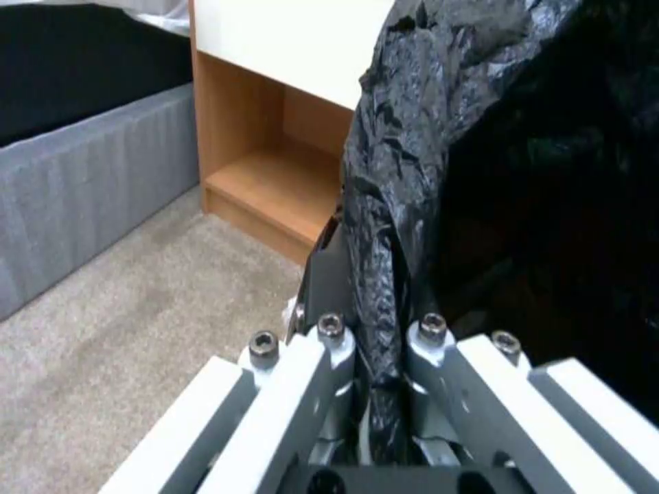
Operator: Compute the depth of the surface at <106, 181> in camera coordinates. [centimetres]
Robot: approximately 62.6 cm
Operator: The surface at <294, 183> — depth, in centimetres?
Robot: approximately 78.9 cm
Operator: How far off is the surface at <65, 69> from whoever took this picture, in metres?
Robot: approximately 0.543 m
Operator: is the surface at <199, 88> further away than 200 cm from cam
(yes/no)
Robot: no
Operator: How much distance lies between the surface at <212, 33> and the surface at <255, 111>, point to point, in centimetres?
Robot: approximately 24.4 cm
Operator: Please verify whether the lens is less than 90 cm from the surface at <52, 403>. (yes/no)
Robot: yes
